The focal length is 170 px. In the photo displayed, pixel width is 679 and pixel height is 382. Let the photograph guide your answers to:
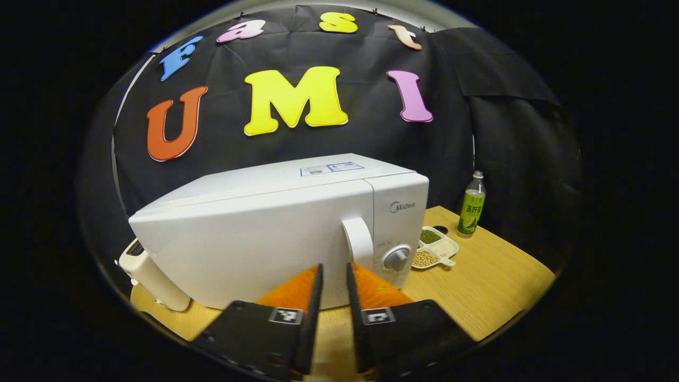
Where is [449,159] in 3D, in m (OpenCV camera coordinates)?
(0.528, -0.184, 0.666)

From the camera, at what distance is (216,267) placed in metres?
0.14

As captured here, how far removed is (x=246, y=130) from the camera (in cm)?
43.3

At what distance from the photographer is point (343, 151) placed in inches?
21.16

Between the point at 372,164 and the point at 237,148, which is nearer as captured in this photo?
the point at 372,164

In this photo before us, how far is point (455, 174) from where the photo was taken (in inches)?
27.62

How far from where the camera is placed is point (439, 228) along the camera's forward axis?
426 mm

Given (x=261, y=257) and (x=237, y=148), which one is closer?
(x=261, y=257)

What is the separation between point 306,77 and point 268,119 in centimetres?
21.4

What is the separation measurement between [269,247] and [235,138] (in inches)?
17.98

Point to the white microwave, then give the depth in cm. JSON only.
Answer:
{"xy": [276, 233], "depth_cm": 13.7}

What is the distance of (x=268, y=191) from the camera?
0.469 feet

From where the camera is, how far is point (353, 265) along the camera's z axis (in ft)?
0.43

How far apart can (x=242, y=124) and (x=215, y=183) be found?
0.34 m

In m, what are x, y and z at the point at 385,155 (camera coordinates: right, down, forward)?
(0.168, -0.155, 0.575)

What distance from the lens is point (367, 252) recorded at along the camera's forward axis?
5.45 inches

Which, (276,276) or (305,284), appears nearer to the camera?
(305,284)

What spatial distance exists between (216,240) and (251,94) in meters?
0.52

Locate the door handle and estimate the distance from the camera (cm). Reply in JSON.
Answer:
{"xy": [358, 241], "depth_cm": 13.7}
